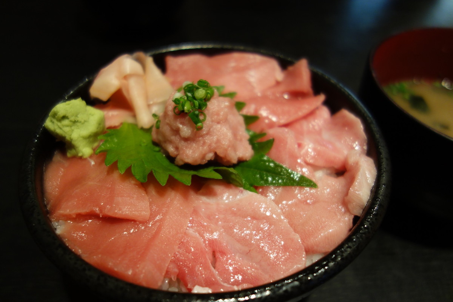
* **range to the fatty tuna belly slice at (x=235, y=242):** 0.17 meters
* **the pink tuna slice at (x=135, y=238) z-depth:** 0.16 meters
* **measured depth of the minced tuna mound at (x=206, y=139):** 0.17 meters
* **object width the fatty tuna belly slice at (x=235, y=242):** 0.05 meters
